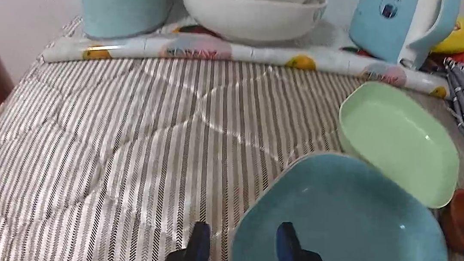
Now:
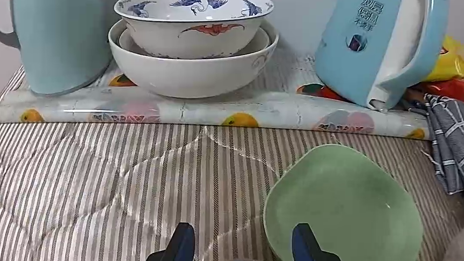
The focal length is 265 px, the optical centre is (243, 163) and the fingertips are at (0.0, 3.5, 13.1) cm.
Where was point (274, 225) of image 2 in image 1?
[344, 138]
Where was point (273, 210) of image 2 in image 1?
[341, 126]
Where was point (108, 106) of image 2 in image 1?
[180, 43]
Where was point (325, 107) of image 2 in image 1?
[366, 59]
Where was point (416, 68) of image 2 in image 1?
[439, 29]
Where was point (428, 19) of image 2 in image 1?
out of view
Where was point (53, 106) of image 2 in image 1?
[121, 43]
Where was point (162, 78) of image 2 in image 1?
[240, 19]
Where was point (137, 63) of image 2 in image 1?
[216, 4]
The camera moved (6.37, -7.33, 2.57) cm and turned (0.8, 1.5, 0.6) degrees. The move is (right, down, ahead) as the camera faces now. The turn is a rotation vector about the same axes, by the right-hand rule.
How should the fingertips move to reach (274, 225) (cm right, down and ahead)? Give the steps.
Same point in image 1: (344, 138)
Lens distortion: small
With the camera's turn undone = (344, 138) rotated by (-0.8, -1.5, -0.6) degrees = (336, 141)
Shift in y = 141 - 225 = -84 px
Pixels from centre = 141 - 163 = -22 px
Depth = (focal length * move down - pixels from centre * move ahead) / shift = (265 * (-7.33) - (-22) * 2.57) / (-84) = (-1942.45 - (-56.54)) / (-84) = -1885.91 / (-84) = 22.5 cm
Right of the camera = (x - centre x) * depth / focal length = (274 - 243) * 22.5 / 265 = 2.6 cm
Down from the camera = (y - centre y) * depth / focal length = (225 - 163) * 22.5 / 265 = 5.3 cm
From the fingertips = (right, down, depth) - fingertips = (2.6, 5.3, 22.5) - (0.0, 3.5, 13.1) = (2.6, 1.8, 9.4) cm
Between the fingers? no
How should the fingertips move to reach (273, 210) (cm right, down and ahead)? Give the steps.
Same point in image 1: (341, 126)
Lens distortion: small
With the camera's turn undone = (341, 126) rotated by (-0.8, -1.5, -0.6) degrees = (333, 129)
Shift in y = 129 - 210 = -81 px
Pixels from centre = 129 - 163 = -34 px
Depth = (focal length * move down - pixels from centre * move ahead) / shift = (265 * (-7.33) - (-34) * 2.57) / (-81) = (-1942.45 - (-87.38)) / (-81) = -1855.07 / (-81) = 22.9 cm
Right of the camera = (x - centre x) * depth / focal length = (273 - 243) * 22.9 / 265 = 2.6 cm
Down from the camera = (y - centre y) * depth / focal length = (210 - 163) * 22.9 / 265 = 4.1 cm
From the fingertips = (right, down, depth) - fingertips = (2.6, 4.1, 22.9) - (0.0, 3.5, 13.1) = (2.6, 0.6, 9.8) cm
Between the fingers? no
